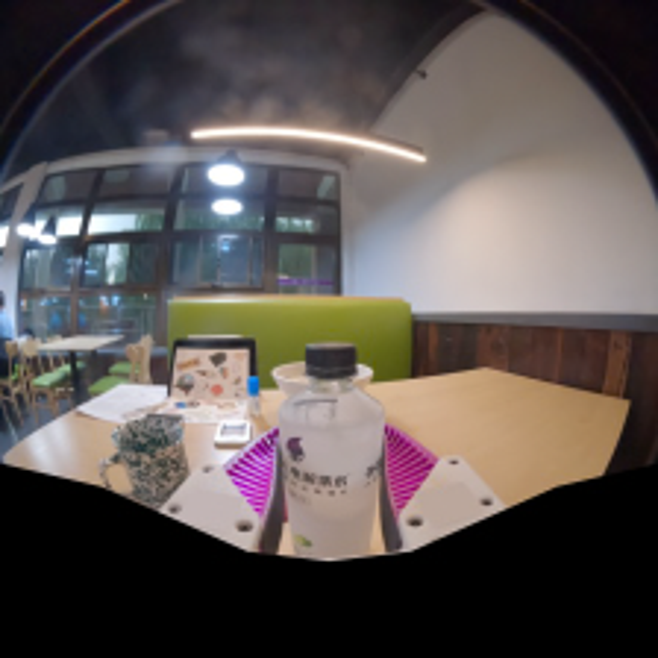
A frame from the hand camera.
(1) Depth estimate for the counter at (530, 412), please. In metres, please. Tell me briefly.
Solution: Depth: 0.41 meters.
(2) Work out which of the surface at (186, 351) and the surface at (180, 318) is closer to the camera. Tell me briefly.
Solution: The surface at (186, 351) is closest.
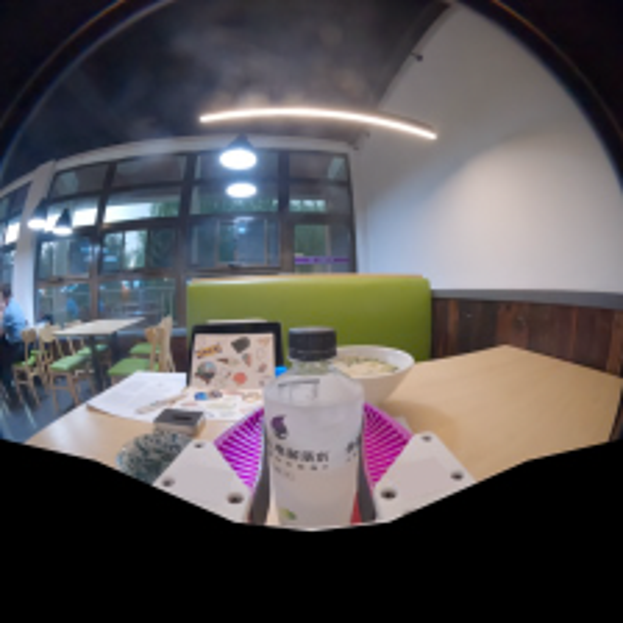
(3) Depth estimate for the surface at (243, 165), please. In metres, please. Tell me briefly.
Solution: Depth: 1.76 meters.
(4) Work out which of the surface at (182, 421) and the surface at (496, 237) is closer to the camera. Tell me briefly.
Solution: The surface at (182, 421) is closest.
